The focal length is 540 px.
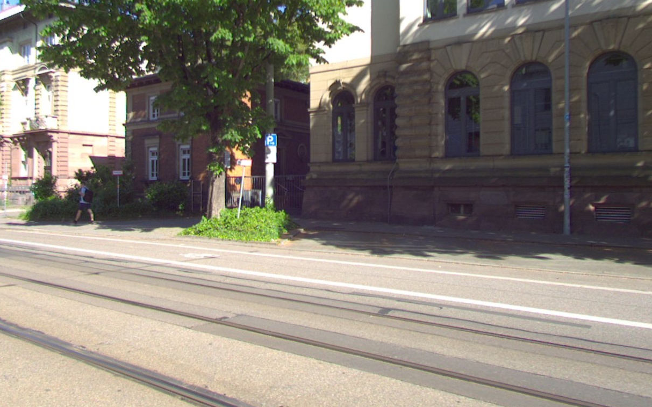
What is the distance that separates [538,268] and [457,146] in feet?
33.9

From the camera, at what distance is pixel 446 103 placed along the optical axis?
63.4ft

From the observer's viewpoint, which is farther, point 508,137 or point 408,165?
point 408,165

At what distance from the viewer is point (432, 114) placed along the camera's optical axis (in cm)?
1920

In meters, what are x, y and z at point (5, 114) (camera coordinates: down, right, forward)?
(-6.18, -22.97, 36.42)

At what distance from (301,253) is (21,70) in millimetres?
32168

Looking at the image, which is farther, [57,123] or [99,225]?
[57,123]

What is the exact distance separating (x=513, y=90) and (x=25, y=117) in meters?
33.2

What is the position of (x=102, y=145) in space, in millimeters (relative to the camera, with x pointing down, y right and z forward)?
(-3894, -15399, 35611)

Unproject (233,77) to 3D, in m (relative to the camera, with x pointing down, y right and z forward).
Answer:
(-3.49, -2.66, 15.00)

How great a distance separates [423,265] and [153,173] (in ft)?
70.8

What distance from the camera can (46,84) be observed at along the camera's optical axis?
111 feet

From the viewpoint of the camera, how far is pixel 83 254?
12.0 metres

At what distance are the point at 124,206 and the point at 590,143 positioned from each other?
1822 centimetres

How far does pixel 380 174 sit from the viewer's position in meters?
21.1

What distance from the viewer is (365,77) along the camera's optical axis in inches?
845

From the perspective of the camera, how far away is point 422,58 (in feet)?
63.1

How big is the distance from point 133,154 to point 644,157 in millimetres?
24464

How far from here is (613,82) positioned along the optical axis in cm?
1965

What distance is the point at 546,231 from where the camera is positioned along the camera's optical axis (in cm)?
1707

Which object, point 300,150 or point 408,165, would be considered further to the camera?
point 300,150

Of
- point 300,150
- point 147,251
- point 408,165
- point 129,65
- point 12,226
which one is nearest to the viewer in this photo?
point 147,251

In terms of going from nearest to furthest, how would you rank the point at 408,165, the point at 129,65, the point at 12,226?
1. the point at 129,65
2. the point at 408,165
3. the point at 12,226
